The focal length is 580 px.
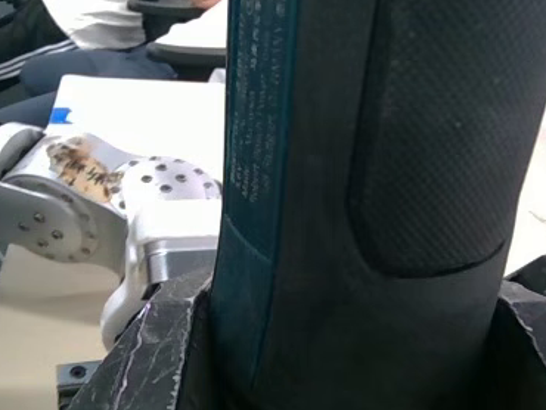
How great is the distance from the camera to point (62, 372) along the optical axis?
0.198 metres

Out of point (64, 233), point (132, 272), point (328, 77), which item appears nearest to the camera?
point (328, 77)

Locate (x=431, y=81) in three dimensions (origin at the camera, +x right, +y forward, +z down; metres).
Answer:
(0.015, 0.055, -0.012)

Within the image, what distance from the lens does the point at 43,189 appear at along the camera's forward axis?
0.282 m

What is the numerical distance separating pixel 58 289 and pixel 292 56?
305mm

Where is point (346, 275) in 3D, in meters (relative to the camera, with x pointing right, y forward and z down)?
(0.008, 0.062, 0.008)

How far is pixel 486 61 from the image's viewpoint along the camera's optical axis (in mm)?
56

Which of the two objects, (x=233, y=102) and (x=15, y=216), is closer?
(x=233, y=102)

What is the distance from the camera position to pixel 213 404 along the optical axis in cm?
7.8

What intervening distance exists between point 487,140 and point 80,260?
0.272 meters

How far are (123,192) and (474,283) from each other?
0.232 meters

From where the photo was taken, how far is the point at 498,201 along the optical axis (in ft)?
0.205

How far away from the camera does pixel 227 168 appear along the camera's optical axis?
0.068 m

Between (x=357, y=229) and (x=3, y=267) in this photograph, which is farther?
(x=3, y=267)

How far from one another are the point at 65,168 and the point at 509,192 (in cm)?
25.4

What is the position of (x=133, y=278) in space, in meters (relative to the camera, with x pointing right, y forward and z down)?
(-0.050, 0.213, 0.027)

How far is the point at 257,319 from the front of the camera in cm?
6.8

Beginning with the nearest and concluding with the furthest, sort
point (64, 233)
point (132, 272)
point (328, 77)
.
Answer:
point (328, 77)
point (132, 272)
point (64, 233)

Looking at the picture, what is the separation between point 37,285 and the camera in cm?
33.3

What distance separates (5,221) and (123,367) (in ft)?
0.846

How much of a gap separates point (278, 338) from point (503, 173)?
31 mm

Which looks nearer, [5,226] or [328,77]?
[328,77]

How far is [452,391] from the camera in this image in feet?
0.235
